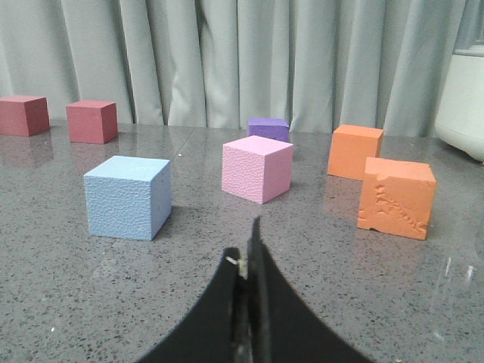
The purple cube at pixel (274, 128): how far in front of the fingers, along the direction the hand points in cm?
43.7 centimeters

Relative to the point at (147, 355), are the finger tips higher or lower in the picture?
higher

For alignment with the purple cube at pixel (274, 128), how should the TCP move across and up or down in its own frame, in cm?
4.5 centimeters right, 6.1 centimeters down

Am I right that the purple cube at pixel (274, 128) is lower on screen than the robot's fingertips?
no

